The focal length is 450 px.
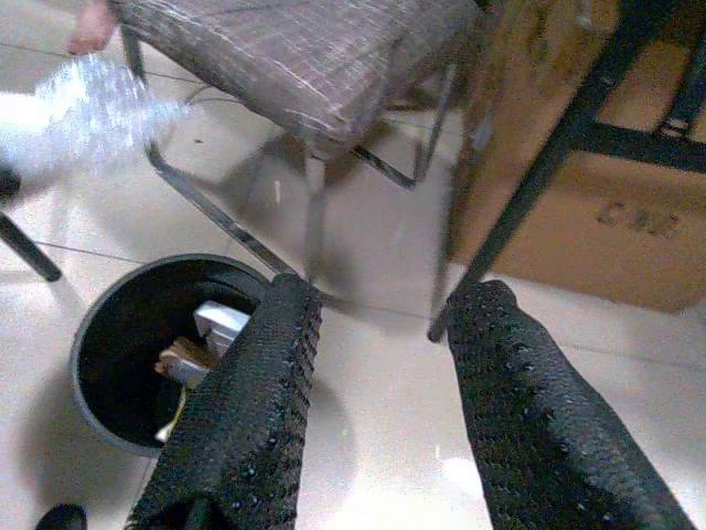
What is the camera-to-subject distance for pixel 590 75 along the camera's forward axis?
40.8cm

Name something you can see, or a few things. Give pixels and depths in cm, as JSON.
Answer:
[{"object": "bin", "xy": [122, 319], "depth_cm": 57.8}]

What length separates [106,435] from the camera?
1.535ft

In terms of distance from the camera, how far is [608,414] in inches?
2.45

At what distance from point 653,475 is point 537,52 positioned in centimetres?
70.6

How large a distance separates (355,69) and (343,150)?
0.10 m

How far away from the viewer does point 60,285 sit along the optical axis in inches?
31.88

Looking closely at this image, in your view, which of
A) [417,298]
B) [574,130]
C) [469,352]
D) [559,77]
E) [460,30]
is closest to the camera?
[469,352]

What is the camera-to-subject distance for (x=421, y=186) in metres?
1.02

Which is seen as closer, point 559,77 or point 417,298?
point 559,77

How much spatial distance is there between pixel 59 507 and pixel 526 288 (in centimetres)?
86.9

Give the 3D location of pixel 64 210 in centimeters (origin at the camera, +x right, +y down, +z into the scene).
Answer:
(-57.2, -9.7, 89.0)

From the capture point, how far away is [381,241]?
0.94 meters

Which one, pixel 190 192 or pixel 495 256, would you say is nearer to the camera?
pixel 495 256

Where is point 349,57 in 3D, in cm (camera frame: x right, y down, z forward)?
(-0.4, -24.9, 55.5)

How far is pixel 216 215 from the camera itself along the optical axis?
918 millimetres

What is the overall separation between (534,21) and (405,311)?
53.0 centimetres

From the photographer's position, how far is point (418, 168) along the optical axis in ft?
3.36
